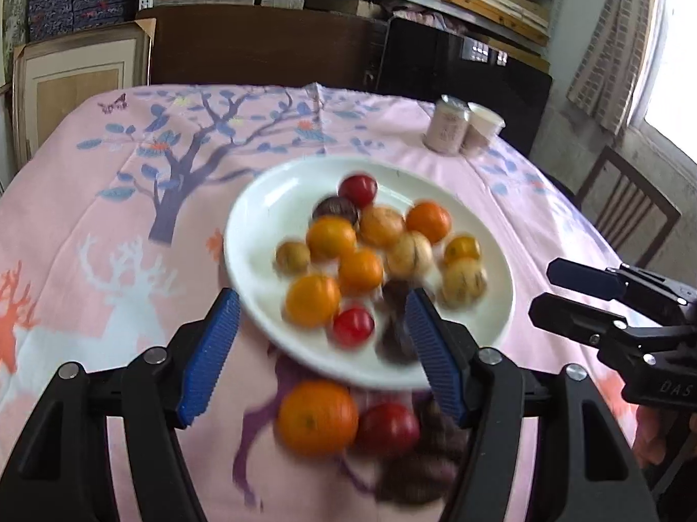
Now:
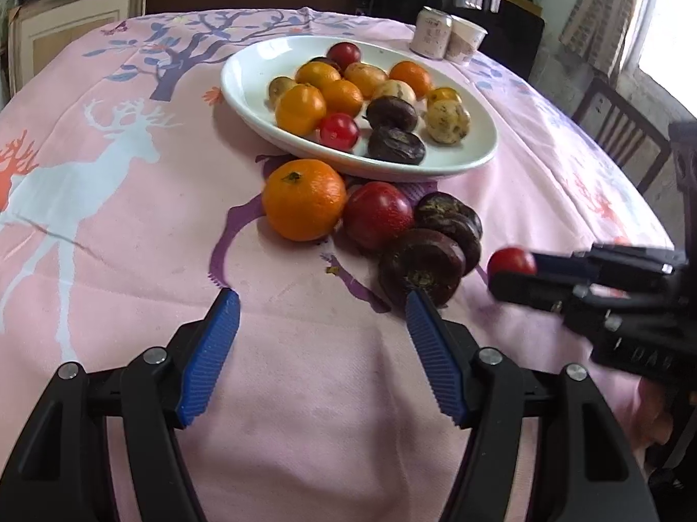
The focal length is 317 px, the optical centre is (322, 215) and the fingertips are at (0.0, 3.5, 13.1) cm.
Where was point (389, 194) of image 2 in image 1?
[399, 419]
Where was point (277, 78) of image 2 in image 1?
[287, 242]
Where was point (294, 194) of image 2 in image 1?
[310, 436]
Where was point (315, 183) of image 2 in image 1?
[329, 425]
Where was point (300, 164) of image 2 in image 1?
[315, 400]
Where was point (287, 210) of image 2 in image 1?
[303, 444]
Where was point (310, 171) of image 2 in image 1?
[325, 412]
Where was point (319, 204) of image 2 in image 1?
[333, 440]
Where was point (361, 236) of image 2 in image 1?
[370, 449]
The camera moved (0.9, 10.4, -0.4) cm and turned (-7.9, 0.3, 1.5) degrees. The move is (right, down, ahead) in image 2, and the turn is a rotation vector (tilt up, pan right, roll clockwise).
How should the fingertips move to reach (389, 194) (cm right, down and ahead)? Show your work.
Same point in image 1: (399, 419)
Lens distortion: too large to triangulate
Estimated depth ~ 16.7 cm
Right of the camera = (x - centre x) * depth / focal length = (389 - 322) * 16.7 / 317 = 3.5 cm
Down from the camera = (y - centre y) * depth / focal length = (194 - 215) * 16.7 / 317 = -1.1 cm
Offset = (right, down, depth) - fingertips = (3.5, -1.1, 16.7) - (0.0, 3.5, 13.1) = (3.5, -4.6, 3.6) cm
Would closing now pinch that exact spot? no
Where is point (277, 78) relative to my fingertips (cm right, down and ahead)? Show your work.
Same point in image 1: (287, 242)
Lens distortion: too large to triangulate
Estimated depth ~ 24.8 cm
Right of the camera ~ -3.8 cm
Down from the camera ~ -11.5 cm
Offset = (right, down, depth) - fingertips = (-3.8, -11.5, 24.8) - (0.0, 3.5, 13.1) = (-3.8, -15.0, 11.7) cm
Would closing now pinch that exact spot? no
